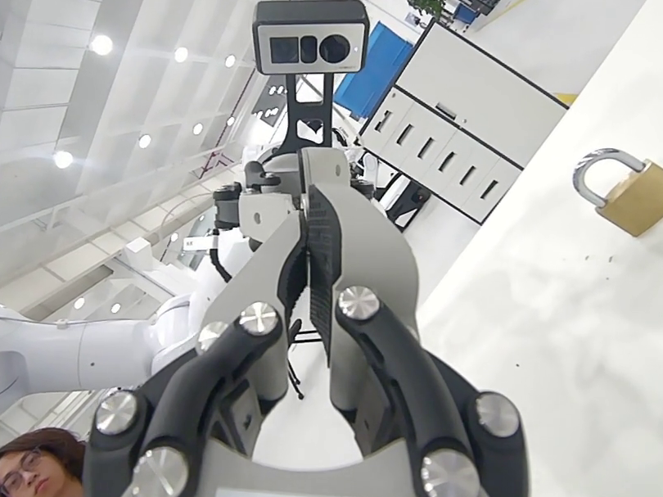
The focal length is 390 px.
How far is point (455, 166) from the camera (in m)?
2.029
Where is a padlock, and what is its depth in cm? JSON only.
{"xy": [637, 192], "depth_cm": 25.2}
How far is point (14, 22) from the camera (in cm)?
321.9
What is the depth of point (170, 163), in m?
6.690
